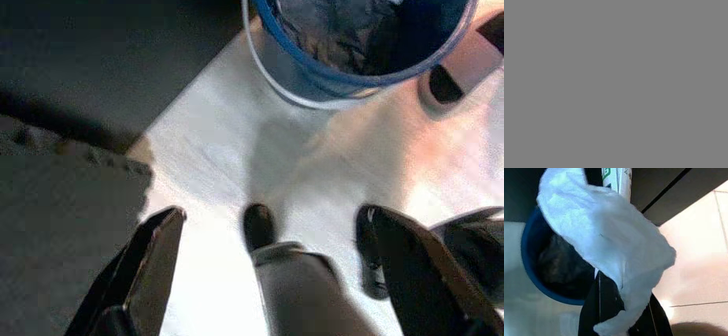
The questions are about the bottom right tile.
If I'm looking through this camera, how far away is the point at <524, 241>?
approx. 0.466 m

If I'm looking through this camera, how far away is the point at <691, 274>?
approx. 0.973 m

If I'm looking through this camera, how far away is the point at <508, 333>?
approx. 0.665 m

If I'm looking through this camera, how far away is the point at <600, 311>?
approx. 0.074 m

